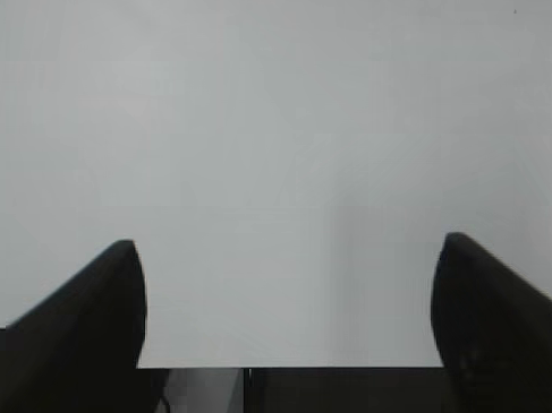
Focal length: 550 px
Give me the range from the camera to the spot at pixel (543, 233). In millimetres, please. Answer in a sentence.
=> Seen from the camera, the spot at pixel (543, 233) lies at a depth of 326 millimetres.
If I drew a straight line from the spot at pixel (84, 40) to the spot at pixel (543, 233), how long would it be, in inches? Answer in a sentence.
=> Taking depth into account, the spot at pixel (84, 40) and the spot at pixel (543, 233) are 11.3 inches apart.
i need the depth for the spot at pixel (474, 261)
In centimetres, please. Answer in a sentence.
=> The spot at pixel (474, 261) sits 10.4 centimetres from the camera.
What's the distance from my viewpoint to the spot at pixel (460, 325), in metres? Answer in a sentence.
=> Relative to the camera, the spot at pixel (460, 325) sits at a depth of 0.107 metres.
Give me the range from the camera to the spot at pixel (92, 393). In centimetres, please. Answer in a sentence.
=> The camera is separated from the spot at pixel (92, 393) by 9.4 centimetres.
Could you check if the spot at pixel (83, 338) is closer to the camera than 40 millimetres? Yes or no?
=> no
